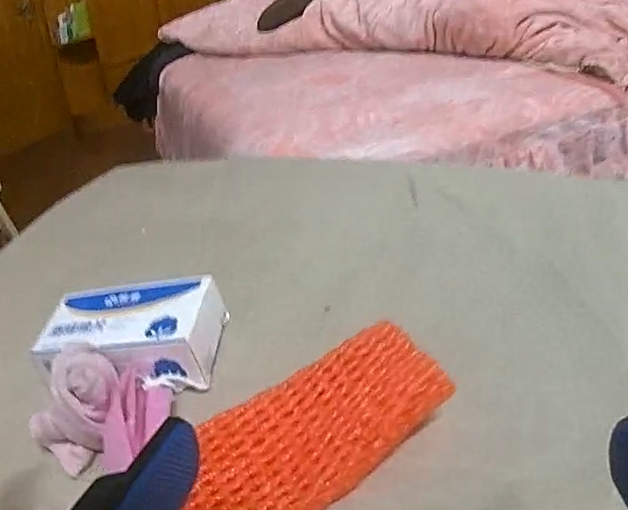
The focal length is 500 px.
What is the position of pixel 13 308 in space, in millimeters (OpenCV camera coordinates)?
(-252, 39, 360)

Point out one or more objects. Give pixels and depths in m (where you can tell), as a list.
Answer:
- beige-covered table (485, 272): 0.284 m
- crumpled pink cloth (75, 403): 0.204 m
- orange foam net (305, 445)
- pink bed (445, 93): 0.770 m

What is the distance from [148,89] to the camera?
1.654 meters

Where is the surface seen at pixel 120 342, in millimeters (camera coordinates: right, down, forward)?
(-100, 43, 241)

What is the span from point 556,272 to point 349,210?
0.162 meters

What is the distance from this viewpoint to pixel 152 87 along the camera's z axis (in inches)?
64.11

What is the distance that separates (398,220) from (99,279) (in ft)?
0.761

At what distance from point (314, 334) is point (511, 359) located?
10.5 cm

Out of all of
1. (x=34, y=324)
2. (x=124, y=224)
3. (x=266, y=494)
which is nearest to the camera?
(x=266, y=494)

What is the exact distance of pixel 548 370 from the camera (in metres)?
0.214

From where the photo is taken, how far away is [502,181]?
37.7cm

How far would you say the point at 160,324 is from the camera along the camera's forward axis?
0.248 m

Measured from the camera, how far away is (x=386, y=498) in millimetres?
179

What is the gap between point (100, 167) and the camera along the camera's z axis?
234.5 cm

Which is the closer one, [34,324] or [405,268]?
[405,268]

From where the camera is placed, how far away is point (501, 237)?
31.2 centimetres

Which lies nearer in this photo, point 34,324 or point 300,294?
point 300,294

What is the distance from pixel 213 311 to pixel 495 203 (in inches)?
8.39
